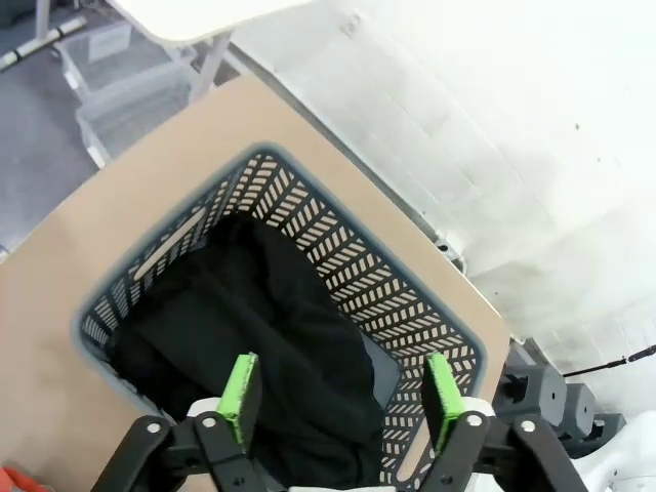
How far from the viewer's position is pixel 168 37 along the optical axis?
0.447 m

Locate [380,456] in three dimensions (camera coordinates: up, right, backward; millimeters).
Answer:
(-168, 43, -262)

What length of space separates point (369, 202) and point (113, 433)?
0.418 m

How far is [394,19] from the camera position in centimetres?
119.9

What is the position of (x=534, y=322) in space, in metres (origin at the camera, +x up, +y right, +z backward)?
(-0.404, 1.100, -1.733)

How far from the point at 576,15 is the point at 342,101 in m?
1.050

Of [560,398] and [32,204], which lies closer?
[32,204]

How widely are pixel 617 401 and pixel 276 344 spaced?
8.711 ft

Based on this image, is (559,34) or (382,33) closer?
(559,34)

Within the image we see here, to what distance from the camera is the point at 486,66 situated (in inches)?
45.05

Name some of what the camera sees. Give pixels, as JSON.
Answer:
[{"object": "bottoms", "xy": [278, 328]}]

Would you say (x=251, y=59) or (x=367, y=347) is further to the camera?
(x=251, y=59)

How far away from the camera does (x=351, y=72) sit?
57.09 inches

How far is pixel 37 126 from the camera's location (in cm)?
106.9

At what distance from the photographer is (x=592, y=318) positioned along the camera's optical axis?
150.4 centimetres

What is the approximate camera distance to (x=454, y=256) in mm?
1789

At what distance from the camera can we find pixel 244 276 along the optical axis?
0.975 feet

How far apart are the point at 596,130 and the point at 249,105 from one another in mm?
1245
